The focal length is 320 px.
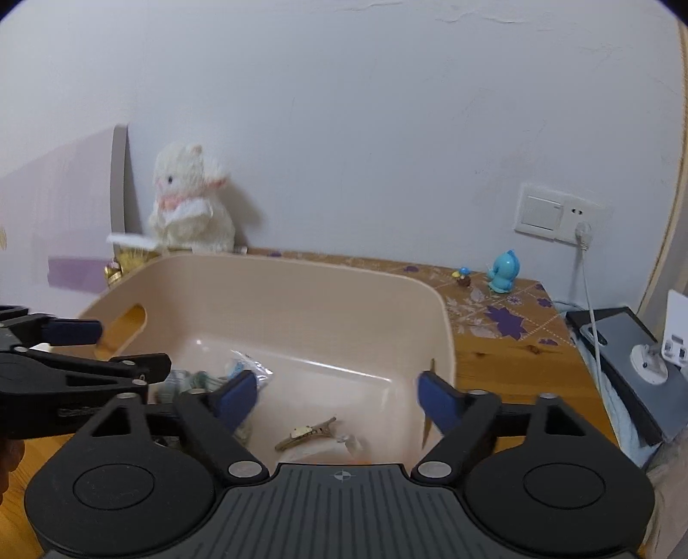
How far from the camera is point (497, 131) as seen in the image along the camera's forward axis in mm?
422

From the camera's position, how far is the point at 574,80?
0.332 metres

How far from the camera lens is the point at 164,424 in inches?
3.00

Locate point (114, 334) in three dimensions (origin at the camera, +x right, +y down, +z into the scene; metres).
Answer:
(-0.326, 0.048, 0.370)

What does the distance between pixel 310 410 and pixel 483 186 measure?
1.435 feet

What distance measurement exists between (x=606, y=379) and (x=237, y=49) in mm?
835

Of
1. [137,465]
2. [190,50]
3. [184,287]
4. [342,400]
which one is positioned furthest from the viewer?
[190,50]

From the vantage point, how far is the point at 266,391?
0.306 m

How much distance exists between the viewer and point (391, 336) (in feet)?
0.987

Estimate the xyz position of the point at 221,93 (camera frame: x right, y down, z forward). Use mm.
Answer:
(-217, -370, 454)

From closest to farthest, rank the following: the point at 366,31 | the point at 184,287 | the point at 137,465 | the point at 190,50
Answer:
the point at 137,465 < the point at 184,287 < the point at 366,31 < the point at 190,50

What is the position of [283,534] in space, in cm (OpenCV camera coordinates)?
(-0.9, 3.7, 4.0)

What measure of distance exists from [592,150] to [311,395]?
1.950 feet

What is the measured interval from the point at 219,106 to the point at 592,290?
809 millimetres

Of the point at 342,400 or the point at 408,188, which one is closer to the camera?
the point at 342,400

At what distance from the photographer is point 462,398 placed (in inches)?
3.83

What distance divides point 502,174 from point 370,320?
0.364 m

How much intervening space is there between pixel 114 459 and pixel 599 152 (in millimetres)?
672

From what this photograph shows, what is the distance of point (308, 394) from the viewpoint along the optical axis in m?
0.305

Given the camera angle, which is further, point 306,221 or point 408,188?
point 306,221

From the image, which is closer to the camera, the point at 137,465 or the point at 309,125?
the point at 137,465

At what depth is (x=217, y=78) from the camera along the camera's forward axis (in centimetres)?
43.9

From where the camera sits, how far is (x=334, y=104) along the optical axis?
0.448 m
